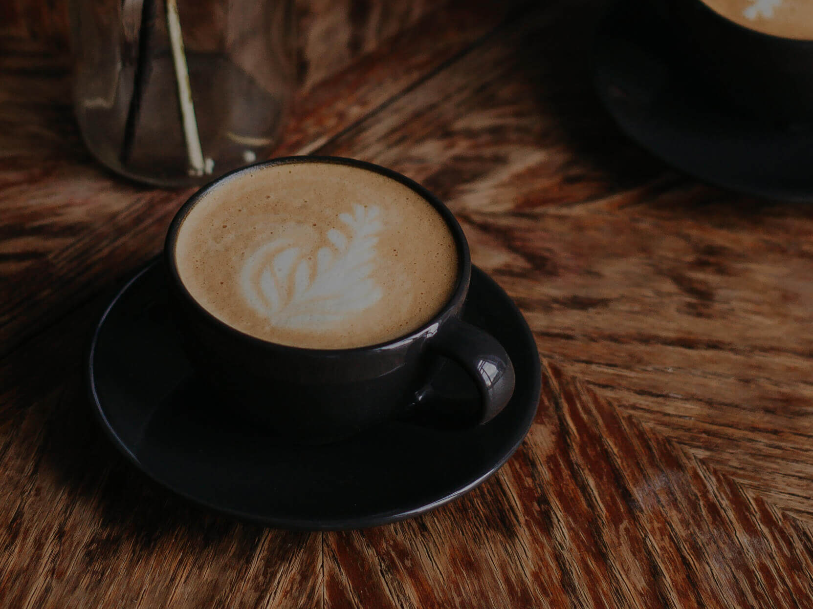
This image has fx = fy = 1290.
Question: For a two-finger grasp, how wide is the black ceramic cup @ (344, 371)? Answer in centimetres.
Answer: Maybe 10.5 cm.

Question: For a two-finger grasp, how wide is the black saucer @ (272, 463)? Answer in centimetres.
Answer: Maybe 13.9 cm.

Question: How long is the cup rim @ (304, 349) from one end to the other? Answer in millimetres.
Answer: My estimate is 100 mm.

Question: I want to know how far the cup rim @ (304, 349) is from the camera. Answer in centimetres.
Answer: It's 38.9 cm away.

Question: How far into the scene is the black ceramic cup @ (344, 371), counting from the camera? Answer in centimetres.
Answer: The depth is 39.5 cm.

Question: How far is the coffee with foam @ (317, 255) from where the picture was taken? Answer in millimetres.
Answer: 427 mm or so.

